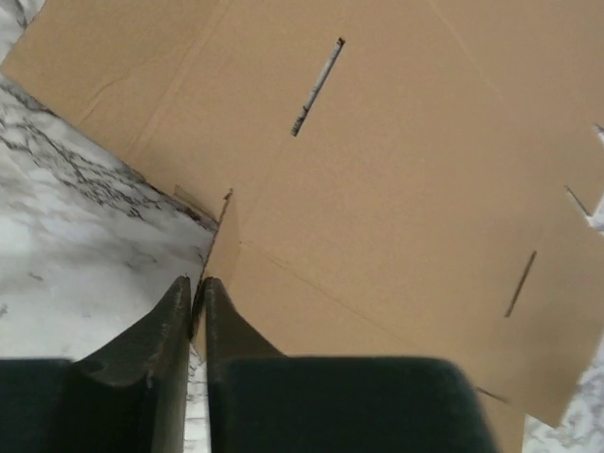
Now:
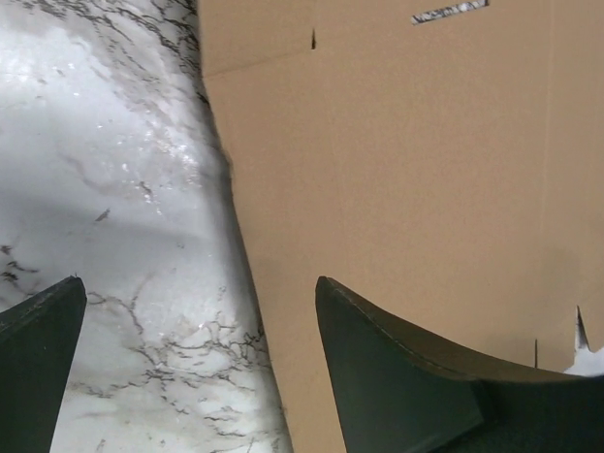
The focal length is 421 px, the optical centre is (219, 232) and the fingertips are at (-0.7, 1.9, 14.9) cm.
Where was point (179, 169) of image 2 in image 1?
[64, 251]
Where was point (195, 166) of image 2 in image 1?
[78, 243]
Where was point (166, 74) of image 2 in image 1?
[23, 173]
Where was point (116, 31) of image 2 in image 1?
out of view
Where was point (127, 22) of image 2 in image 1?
out of view
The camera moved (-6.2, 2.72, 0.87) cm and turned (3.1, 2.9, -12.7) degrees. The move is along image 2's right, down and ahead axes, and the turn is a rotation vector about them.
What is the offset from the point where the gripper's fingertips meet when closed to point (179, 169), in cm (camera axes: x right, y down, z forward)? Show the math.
Match in image 1: (64, 251)
Lens distortion: small
Without the rotation = (64, 251) rotated by (-3.1, -2.9, 12.7) degrees = (36, 237)
Parallax in x = 36 - 179 = -143 px
Pixels from centre = 36 - 219 = -183 px
Depth = (focal length * move right - pixels from centre * move ahead) / parallax = (421 * (-6.2) - (-183) * 0.87) / (-143) = (-2610.2 - (-159.21)) / (-143) = -2450.99 / (-143) = 17.1 cm
Right of the camera = (x - centre x) * depth / focal length = (179 - 219) * 17.1 / 421 = -1.6 cm
Down from the camera = (y - centre y) * depth / focal length = (169 - 232) * 17.1 / 421 = -2.6 cm
From the fingertips = (right, down, depth) - fingertips = (-1.6, -2.6, 17.1) - (-0.7, 1.9, 14.9) = (-0.9, -4.5, 2.2) cm
If I closed now, would that point be between the fingertips? no
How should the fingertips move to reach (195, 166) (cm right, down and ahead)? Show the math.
Match in image 1: (78, 243)
Lens distortion: small
Without the rotation = (78, 243) rotated by (-3.1, -2.9, 12.7) degrees = (52, 232)
Parallax in x = 52 - 195 = -143 px
Pixels from centre = 52 - 219 = -167 px
Depth = (focal length * move right - pixels from centre * move ahead) / parallax = (421 * (-6.2) - (-167) * 0.87) / (-143) = (-2610.2 - (-145.29)) / (-143) = -2464.91 / (-143) = 17.2 cm
Right of the camera = (x - centre x) * depth / focal length = (195 - 219) * 17.2 / 421 = -1.0 cm
Down from the camera = (y - centre y) * depth / focal length = (166 - 232) * 17.2 / 421 = -2.7 cm
From the fingertips = (right, down, depth) - fingertips = (-1.0, -2.7, 17.2) - (-0.7, 1.9, 14.9) = (-0.3, -4.6, 2.3) cm
If I closed now, would that point be between the fingertips? no
